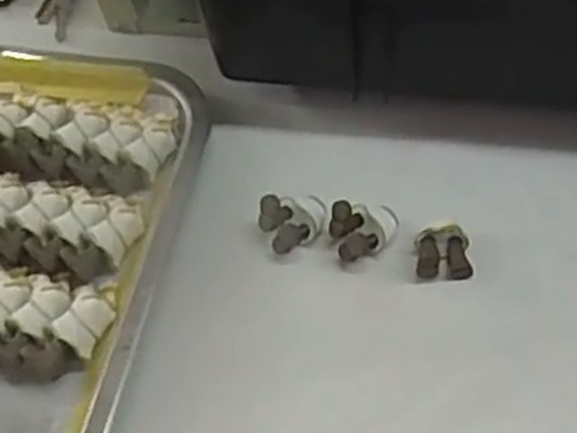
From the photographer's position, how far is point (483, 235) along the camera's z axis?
38.0cm

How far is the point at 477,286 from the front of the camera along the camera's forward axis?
14.60 inches

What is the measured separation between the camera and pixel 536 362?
0.35 metres

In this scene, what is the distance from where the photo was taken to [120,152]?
40.7 cm

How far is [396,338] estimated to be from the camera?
0.36 meters

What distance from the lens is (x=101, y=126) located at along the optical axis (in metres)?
0.42

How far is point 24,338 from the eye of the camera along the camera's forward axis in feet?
1.18

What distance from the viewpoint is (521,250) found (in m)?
0.38
